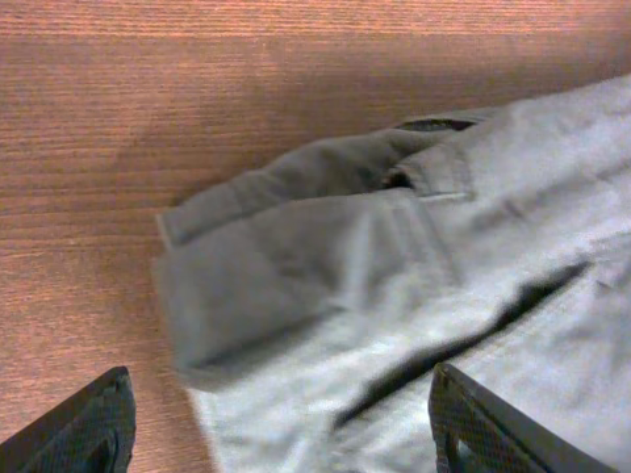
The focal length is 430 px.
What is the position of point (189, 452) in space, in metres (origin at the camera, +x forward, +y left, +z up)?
(0.191, 0.058, -0.099)

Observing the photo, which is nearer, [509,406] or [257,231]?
[509,406]

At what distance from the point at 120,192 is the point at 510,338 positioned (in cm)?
20.6

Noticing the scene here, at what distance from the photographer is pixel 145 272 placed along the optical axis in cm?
19.5

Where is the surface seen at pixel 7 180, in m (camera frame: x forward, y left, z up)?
(0.185, 0.141, 0.026)

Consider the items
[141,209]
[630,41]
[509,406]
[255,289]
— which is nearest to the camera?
[509,406]

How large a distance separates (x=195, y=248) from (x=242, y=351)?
0.048 metres

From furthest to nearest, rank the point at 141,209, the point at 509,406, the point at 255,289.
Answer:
the point at 141,209
the point at 255,289
the point at 509,406

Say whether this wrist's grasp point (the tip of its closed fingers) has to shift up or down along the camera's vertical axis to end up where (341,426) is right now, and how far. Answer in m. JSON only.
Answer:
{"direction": "down", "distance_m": 0.051}

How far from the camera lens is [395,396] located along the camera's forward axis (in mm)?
199

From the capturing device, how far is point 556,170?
0.213 m

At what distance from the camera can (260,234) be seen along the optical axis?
0.181 metres

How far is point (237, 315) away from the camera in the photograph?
17.3 cm

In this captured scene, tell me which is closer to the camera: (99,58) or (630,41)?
(99,58)

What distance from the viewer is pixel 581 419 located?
0.780 feet

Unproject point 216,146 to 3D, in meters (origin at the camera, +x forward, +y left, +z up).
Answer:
(0.211, 0.050, 0.045)

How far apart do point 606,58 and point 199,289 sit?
28.7cm

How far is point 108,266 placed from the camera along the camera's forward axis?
0.629 feet

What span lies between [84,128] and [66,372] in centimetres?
11.4

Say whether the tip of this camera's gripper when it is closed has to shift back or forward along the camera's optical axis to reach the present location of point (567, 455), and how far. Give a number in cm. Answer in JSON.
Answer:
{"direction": "back", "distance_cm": 3.4}

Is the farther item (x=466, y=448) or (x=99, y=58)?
(x=99, y=58)

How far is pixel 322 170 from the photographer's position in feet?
0.689

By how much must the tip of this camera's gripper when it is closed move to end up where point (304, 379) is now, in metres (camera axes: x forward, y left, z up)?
(0.087, -0.003, -0.027)

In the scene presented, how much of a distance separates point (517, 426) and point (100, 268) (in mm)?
180

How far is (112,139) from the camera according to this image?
0.199 m

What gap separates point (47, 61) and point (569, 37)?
30.0 cm

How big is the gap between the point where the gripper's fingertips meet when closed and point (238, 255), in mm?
92
